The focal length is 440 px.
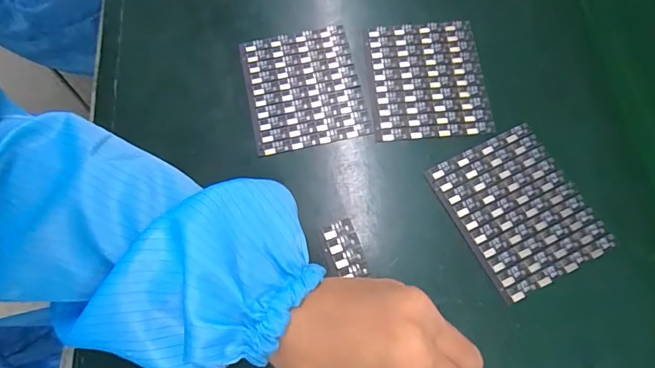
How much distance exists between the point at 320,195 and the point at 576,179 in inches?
6.86

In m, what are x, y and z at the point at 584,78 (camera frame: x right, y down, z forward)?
(0.191, -0.078, 0.334)

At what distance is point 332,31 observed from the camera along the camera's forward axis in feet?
1.148

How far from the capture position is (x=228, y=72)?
13.43 inches

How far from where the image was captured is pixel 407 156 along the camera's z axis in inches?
12.29

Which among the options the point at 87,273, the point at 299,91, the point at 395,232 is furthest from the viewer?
the point at 299,91

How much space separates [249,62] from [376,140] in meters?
0.117

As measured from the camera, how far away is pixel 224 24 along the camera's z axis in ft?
1.184

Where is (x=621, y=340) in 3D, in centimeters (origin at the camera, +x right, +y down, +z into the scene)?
(17.6, 9.4, 26.9)

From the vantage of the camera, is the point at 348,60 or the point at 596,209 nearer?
the point at 596,209

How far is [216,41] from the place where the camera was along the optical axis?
355mm

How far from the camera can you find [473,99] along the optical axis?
0.326m

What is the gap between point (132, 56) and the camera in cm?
35.8

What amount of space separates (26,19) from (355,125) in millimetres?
523

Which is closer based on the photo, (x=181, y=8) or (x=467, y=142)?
(x=467, y=142)

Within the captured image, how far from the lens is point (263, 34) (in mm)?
349

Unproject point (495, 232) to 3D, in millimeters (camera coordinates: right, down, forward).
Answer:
(110, 31, 291)

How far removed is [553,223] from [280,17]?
25.0 cm

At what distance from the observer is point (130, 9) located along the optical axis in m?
0.376

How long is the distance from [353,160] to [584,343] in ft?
0.595

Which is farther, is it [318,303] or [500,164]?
[500,164]

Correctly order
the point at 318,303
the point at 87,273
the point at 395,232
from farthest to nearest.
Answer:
the point at 395,232 > the point at 87,273 > the point at 318,303

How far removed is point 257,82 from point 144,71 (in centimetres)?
9.5
